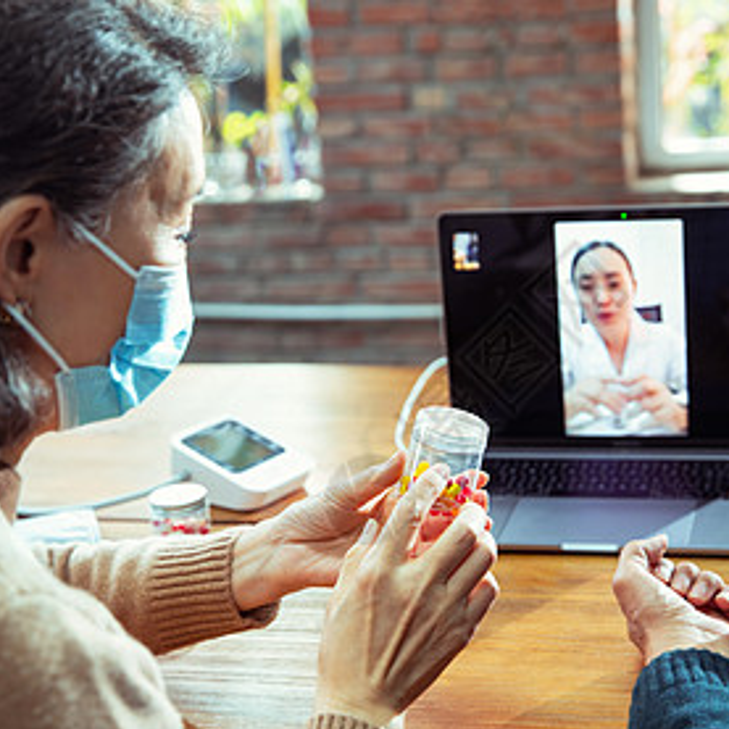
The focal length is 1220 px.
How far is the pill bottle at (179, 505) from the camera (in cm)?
137.5
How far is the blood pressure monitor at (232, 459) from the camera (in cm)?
153.7
